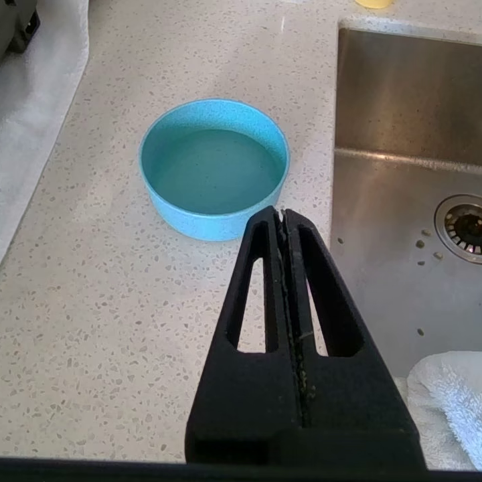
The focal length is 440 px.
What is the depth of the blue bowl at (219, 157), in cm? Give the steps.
Physical span ≈ 12.0 cm
Edge pixels: (160, 214), (265, 114)
Span in pixels = sqrt((265 - 160)^2 + (214 - 114)^2) = 145 px
Distance = focal length * physical span / span in pixels = 440 * 12.0 / 145 = 36.4 cm
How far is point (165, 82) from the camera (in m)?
0.432
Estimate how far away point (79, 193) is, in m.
0.365
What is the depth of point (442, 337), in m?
0.472
